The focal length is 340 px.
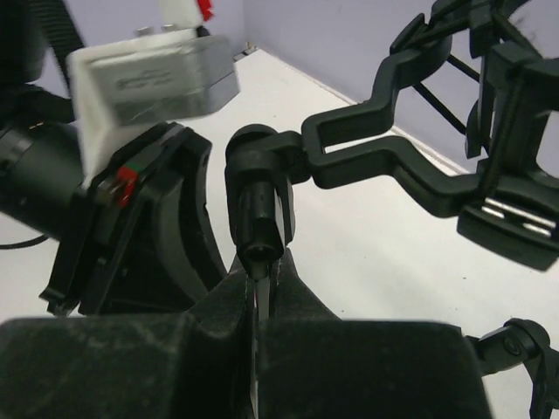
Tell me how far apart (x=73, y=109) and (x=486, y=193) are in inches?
7.51

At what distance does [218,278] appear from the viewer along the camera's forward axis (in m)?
0.213

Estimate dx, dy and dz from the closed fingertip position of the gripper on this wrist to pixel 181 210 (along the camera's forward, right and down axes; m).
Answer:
(0.044, -0.051, -0.020)

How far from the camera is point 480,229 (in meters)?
0.113

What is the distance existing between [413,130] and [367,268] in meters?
0.253

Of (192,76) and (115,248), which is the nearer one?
(192,76)

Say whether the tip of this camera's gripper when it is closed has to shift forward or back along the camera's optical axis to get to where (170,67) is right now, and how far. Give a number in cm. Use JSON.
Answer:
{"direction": "back", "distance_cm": 3.7}

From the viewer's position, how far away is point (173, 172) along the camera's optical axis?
0.157 meters

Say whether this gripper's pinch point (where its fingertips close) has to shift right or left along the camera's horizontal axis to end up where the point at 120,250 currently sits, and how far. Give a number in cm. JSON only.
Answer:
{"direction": "left", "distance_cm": 6.7}

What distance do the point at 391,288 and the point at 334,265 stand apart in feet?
0.235

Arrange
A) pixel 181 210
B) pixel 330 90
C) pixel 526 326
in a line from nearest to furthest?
pixel 526 326 → pixel 181 210 → pixel 330 90

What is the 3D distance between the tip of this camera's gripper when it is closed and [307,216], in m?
0.308

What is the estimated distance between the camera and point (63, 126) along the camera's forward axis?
0.555 feet

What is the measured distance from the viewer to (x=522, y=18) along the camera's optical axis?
13.77 inches

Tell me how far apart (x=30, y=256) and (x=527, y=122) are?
0.503 meters

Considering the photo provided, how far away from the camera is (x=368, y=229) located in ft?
1.457

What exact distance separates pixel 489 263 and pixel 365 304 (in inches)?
6.66

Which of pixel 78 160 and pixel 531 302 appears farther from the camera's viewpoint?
pixel 531 302

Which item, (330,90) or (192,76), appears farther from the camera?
(330,90)

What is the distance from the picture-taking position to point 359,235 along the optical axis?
0.439 m

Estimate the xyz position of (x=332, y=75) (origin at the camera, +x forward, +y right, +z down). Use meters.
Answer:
(0.590, 0.087, -0.235)

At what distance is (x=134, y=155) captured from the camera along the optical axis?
0.488 feet

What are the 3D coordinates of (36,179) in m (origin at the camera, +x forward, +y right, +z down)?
(0.156, -0.113, -0.015)

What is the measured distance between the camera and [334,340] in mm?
33

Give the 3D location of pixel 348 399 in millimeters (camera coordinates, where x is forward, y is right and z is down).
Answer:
(29, 6, 16)

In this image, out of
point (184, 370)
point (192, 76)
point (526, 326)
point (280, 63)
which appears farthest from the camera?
point (280, 63)

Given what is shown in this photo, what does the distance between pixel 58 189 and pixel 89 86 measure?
63mm
